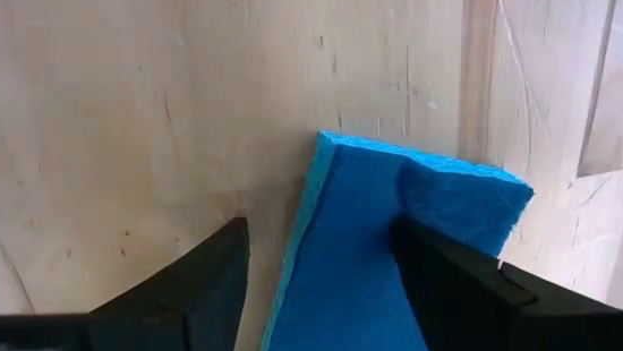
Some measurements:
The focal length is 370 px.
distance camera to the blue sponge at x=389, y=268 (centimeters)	11.0
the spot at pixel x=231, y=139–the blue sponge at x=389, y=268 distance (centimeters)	5.9
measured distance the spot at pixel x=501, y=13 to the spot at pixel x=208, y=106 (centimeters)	7.9
